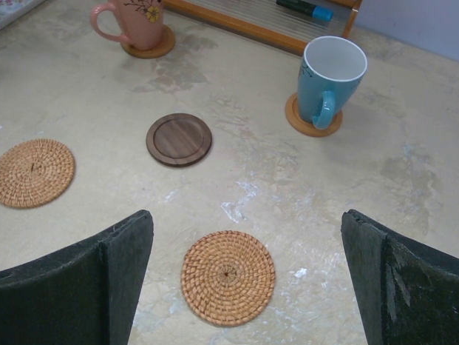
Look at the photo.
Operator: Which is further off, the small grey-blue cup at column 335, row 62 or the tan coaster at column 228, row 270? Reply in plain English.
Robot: The small grey-blue cup is more distant.
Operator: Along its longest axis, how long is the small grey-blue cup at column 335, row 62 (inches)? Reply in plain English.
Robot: 4.7 inches end to end.
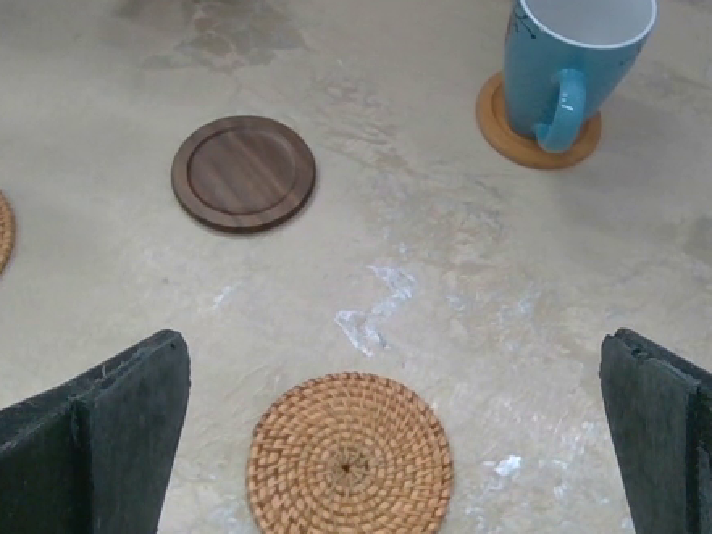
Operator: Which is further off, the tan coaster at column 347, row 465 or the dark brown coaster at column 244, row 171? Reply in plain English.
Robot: The dark brown coaster is more distant.
